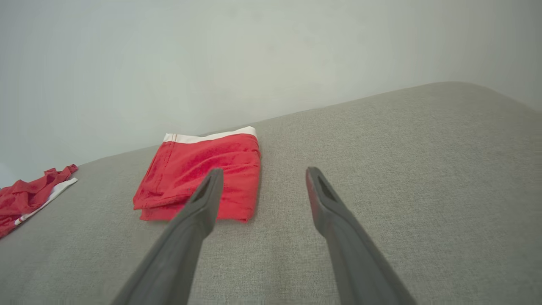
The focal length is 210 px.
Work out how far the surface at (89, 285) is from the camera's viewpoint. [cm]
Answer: About 23 cm.
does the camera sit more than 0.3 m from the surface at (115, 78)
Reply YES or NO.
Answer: YES.
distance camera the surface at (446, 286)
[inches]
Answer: About 6 in.
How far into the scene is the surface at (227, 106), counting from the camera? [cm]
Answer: About 60 cm.
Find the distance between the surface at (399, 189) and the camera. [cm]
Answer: About 22 cm.
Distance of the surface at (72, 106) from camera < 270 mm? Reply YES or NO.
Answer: NO.
